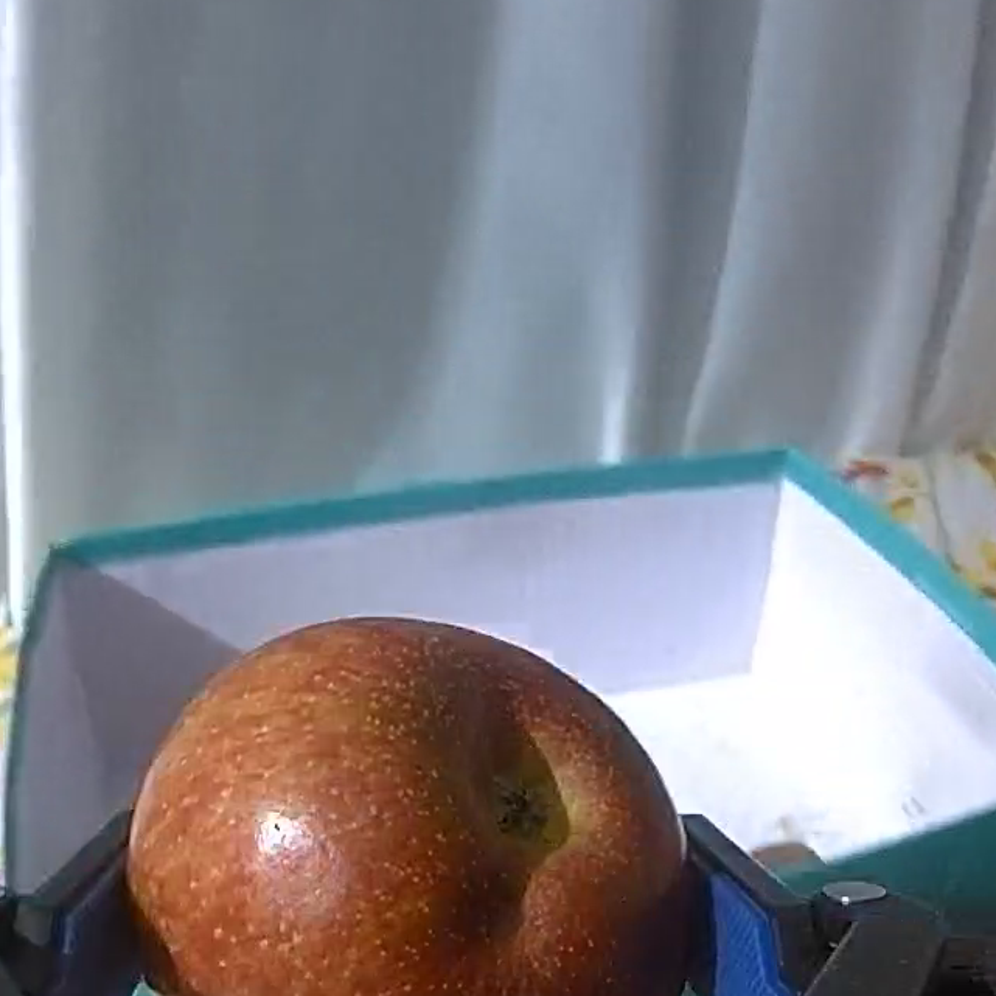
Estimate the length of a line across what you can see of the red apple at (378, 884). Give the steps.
True size ≈ 5.6 cm
Endpoints: (129, 884), (687, 884)
Size in pixels = 687 − 129 = 558 px
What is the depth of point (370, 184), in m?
0.499
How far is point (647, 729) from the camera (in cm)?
46.6
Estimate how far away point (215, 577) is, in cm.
41.9
